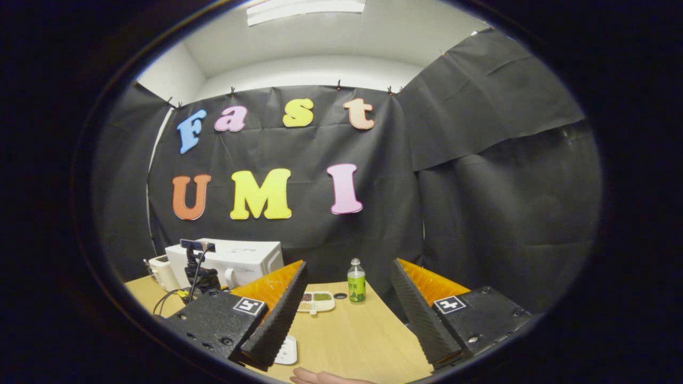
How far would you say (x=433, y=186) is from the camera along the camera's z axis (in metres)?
0.801

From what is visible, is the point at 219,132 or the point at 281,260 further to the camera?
the point at 219,132

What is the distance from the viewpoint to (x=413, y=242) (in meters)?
0.893

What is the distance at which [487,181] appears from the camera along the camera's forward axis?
48.0 centimetres

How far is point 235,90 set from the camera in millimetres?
897

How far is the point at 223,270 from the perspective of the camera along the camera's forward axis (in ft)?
1.263

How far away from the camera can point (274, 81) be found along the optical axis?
3.303 ft

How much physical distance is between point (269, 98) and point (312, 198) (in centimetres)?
82.7

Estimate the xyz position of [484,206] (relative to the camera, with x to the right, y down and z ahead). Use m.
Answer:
(0.544, 0.046, 0.491)

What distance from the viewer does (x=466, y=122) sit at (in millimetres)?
555

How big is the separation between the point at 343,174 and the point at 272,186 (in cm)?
39.2

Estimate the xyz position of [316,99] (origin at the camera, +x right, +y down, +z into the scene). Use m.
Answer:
(-0.177, -0.731, 0.969)

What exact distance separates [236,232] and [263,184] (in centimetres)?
33.6

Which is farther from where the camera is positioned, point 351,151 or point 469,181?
point 351,151

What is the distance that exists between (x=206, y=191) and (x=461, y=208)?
1312mm

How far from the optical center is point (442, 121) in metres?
0.697

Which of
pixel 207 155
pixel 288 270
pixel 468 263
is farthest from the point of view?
pixel 207 155

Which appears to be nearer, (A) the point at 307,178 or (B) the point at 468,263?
(B) the point at 468,263

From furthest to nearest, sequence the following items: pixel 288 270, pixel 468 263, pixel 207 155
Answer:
pixel 207 155 → pixel 468 263 → pixel 288 270

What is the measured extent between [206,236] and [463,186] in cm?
132.8

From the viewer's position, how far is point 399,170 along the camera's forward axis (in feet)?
3.101

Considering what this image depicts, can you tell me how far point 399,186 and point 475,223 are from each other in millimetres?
490

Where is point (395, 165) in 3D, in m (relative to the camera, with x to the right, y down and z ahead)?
(0.306, -0.199, 0.951)
